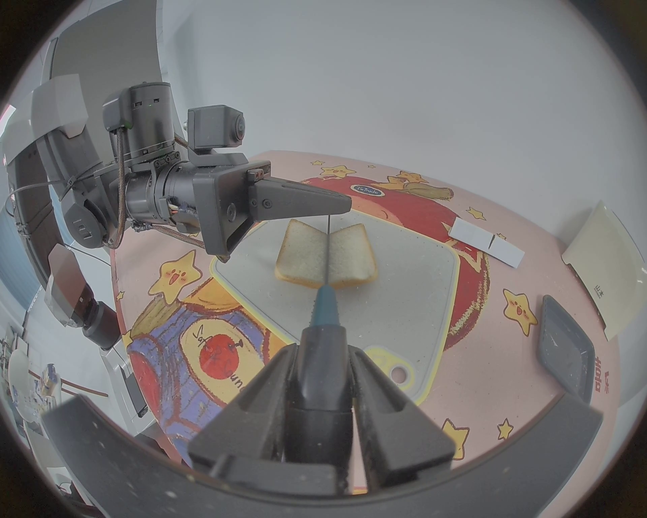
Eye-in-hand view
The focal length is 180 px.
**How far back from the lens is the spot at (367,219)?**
approximately 23.2 centimeters

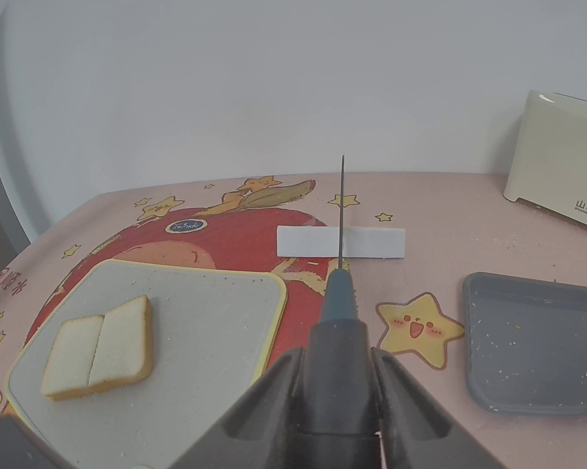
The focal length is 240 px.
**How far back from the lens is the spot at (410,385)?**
approximately 6.1 centimeters

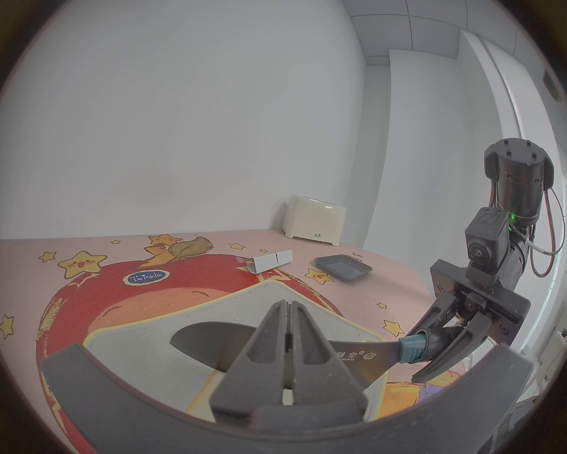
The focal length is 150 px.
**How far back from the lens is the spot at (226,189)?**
approximately 40.7 centimeters

